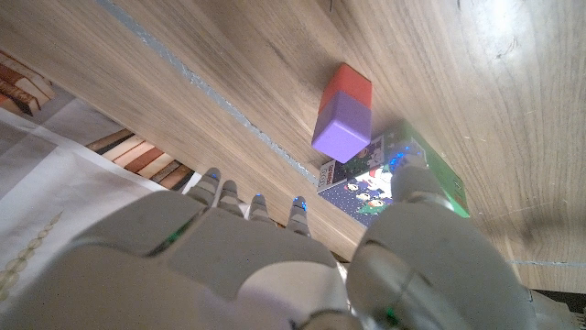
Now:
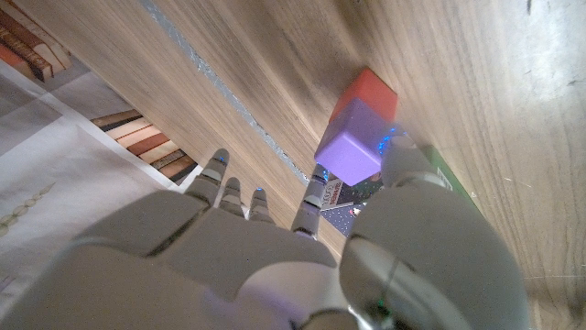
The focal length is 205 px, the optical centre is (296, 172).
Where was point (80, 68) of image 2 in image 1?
[64, 96]
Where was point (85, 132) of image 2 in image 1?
[82, 158]
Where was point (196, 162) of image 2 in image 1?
[193, 170]
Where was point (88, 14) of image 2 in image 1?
[73, 44]
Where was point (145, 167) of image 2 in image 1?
[145, 182]
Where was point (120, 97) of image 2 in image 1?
[110, 119]
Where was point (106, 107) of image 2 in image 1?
[98, 131]
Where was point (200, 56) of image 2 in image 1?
[191, 70]
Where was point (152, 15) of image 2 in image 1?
[142, 39]
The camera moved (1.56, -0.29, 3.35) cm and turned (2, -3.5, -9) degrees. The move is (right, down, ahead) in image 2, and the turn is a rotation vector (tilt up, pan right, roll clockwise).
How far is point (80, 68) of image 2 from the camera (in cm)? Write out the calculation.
Same point in image 1: (64, 96)
Lens distortion: small, but non-square pixels can throw off triangulation
Estimated depth ~ 36.9 cm
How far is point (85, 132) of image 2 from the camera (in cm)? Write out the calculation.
Same point in image 1: (82, 158)
Lens distortion: small
With the camera's turn undone = (82, 158) rotated by (-2, 3.5, 9) degrees = (111, 135)
Disparity in x = 111 - 85 = 26 px
Pixels from centre = 111 - 296 = -185 px
Depth = (focal length * move right - pixels from centre * move ahead) / disparity = (205 * 1.56 - (-185) * 3.35) / 26 = (319.8 - (-619.75)) / 26 = 939.55 / 26 = 36.1 cm
